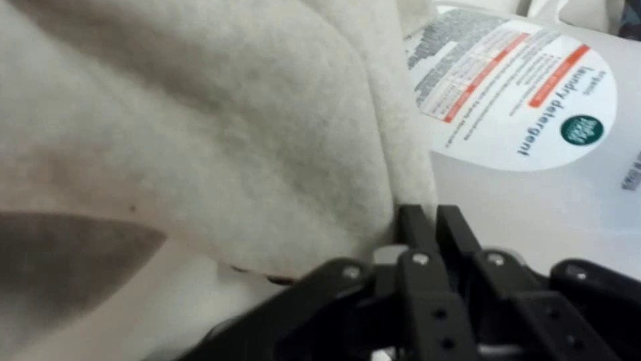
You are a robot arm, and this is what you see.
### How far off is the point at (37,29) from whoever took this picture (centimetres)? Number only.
11.9

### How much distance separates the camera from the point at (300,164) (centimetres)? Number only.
14.5

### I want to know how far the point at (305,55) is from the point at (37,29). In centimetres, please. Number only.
6.5

